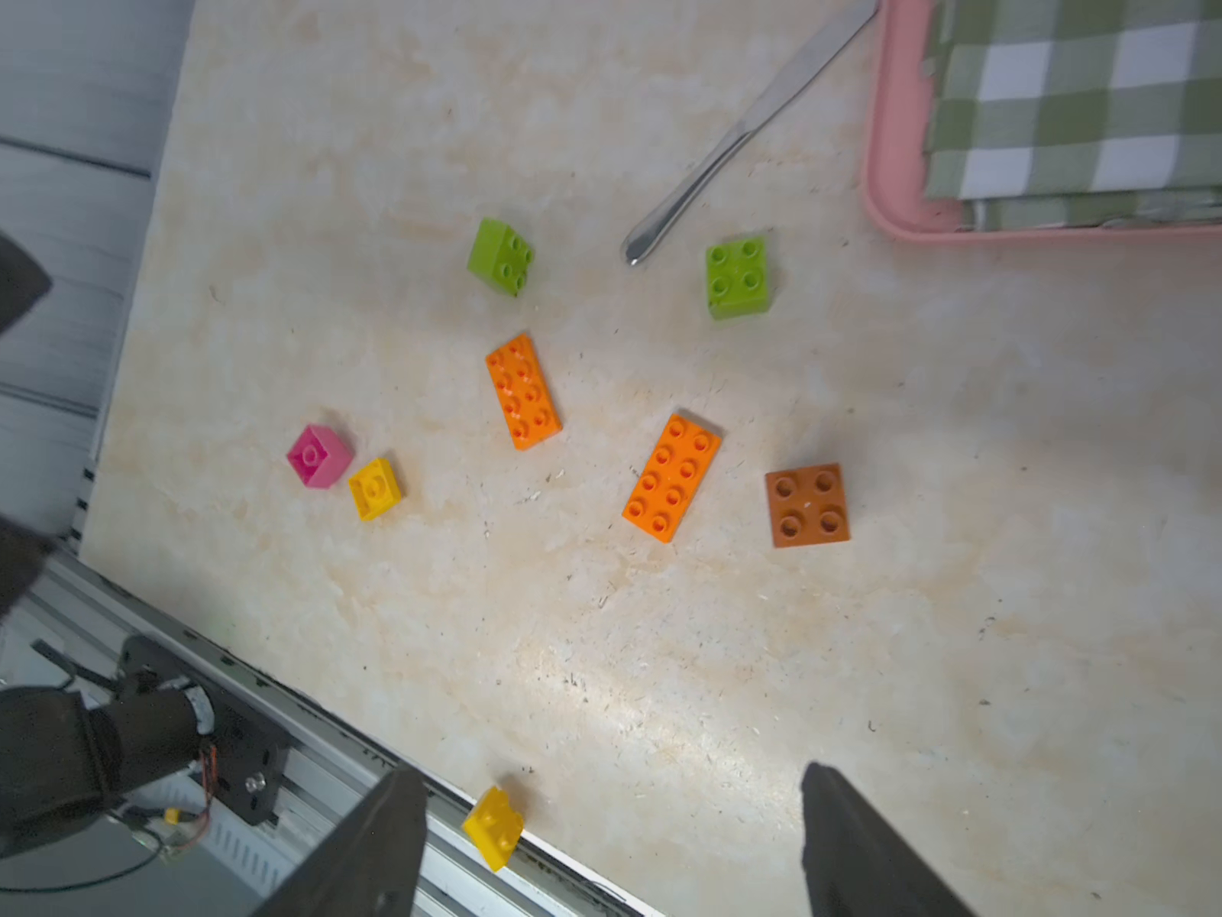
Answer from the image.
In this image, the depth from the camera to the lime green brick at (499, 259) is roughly 0.315 m.
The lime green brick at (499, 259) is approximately 0.035 m in width.
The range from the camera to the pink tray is 0.261 m.
